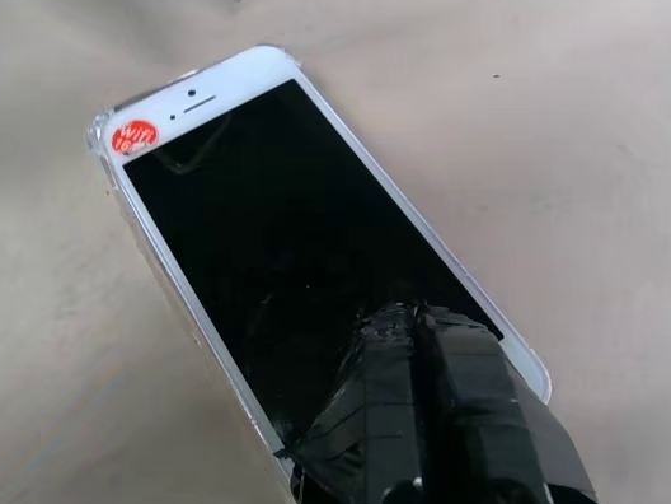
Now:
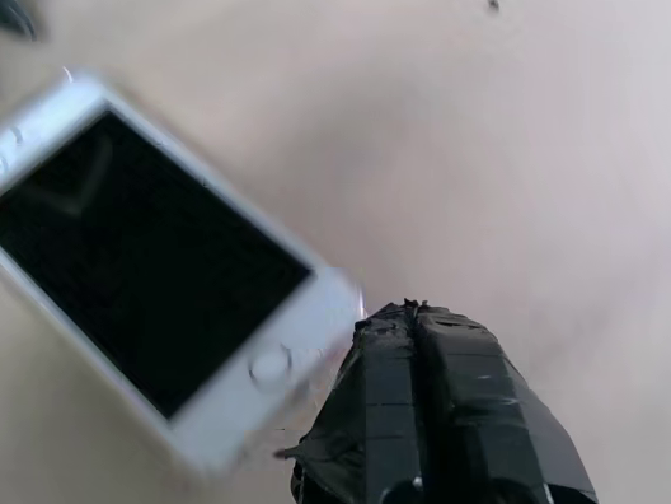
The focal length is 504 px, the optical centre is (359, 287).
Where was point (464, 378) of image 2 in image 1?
on the gripper
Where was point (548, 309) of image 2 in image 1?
out of view
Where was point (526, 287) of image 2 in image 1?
out of view
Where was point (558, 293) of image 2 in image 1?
out of view
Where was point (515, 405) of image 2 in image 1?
on the gripper
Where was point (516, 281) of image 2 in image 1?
out of view
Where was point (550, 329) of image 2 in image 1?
out of view
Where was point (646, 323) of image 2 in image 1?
out of view
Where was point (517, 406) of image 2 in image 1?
on the gripper
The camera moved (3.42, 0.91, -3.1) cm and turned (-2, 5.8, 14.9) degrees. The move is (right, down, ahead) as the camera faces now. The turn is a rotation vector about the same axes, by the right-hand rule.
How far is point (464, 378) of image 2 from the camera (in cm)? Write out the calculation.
Same point in image 1: it moves with the camera, so can't triangulate
Estimated depth ≈ 6.6 cm
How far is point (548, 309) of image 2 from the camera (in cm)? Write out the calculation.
Same point in image 1: out of view, so can't triangulate
Estimated depth ≈ 13.1 cm
